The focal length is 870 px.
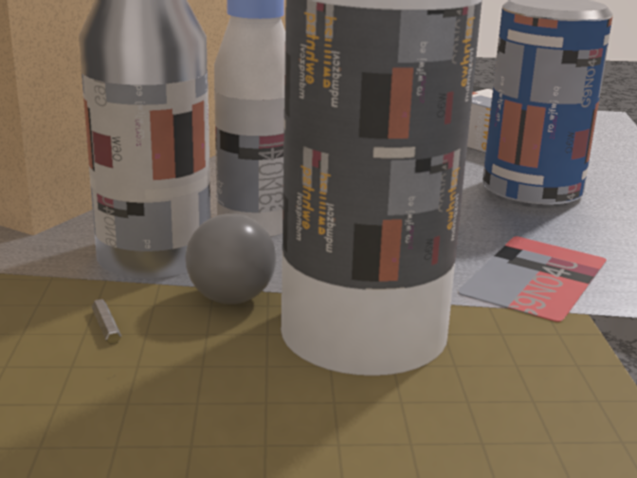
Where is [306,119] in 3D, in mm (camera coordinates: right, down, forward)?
(-5, -45, 332)

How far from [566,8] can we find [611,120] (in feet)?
0.846

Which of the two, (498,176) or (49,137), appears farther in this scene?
(498,176)

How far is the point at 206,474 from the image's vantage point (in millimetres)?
303

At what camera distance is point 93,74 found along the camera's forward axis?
40.5 centimetres

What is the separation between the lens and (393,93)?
314mm

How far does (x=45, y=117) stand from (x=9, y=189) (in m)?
0.045

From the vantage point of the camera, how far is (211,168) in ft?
1.948

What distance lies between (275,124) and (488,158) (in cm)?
16.1

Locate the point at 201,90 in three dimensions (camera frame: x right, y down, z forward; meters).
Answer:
(-0.056, -0.072, 0.421)

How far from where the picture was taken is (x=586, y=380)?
0.364 metres

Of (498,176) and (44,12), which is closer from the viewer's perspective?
(44,12)

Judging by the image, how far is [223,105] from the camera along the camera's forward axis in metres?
0.466

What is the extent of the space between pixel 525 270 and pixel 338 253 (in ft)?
0.505

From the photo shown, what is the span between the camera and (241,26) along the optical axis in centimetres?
45.2

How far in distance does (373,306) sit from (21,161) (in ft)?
0.742

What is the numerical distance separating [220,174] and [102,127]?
0.088 meters

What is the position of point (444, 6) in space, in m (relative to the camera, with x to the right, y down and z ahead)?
(0.045, -0.083, 0.307)

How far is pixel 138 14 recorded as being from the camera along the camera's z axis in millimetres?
394

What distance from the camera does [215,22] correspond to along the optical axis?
0.584 m
